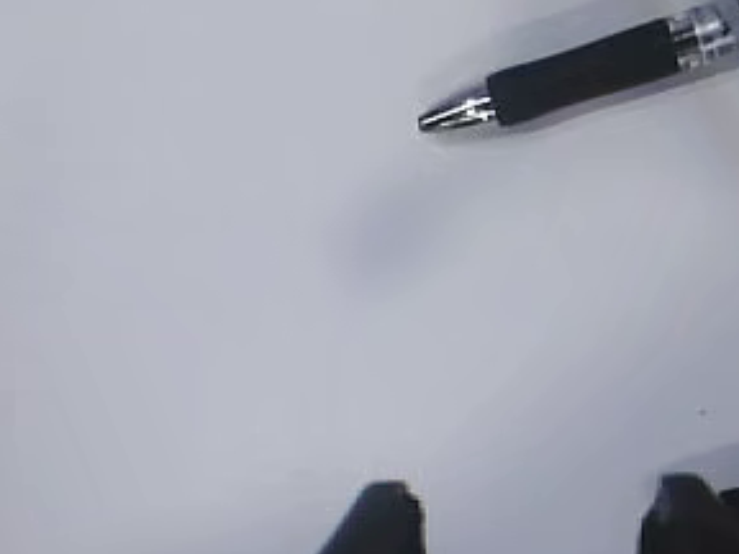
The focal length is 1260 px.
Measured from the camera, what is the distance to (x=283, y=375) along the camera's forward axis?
0.275 metres

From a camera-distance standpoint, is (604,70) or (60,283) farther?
(60,283)

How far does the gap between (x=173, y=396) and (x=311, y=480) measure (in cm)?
3.5

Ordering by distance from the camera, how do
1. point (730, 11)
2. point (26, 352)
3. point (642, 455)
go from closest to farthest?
point (730, 11), point (642, 455), point (26, 352)

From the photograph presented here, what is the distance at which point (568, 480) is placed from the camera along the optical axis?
0.871 feet

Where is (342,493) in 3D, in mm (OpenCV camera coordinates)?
(-6, 47, 275)

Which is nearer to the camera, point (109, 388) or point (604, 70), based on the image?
point (604, 70)

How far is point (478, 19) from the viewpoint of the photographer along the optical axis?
0.259 meters

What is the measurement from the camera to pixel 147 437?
0.281m

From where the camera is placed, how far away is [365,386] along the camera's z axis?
0.272 m

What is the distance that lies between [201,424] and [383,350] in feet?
0.140

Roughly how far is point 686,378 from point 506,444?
41 mm

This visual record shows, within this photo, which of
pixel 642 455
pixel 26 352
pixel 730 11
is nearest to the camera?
pixel 730 11

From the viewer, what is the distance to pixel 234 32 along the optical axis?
0.269 meters

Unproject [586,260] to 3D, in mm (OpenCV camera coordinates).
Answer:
(45, -3, 260)

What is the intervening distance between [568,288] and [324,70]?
6.9cm

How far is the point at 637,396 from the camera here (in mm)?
261

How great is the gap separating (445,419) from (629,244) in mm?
54

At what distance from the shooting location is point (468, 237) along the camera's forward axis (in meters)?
0.264

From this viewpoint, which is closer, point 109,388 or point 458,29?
point 458,29

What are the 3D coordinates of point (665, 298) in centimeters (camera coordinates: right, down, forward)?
(6.2, 0.5, 25.8)

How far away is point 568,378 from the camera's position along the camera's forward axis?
26.3 centimetres

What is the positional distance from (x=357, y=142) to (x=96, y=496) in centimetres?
9.6
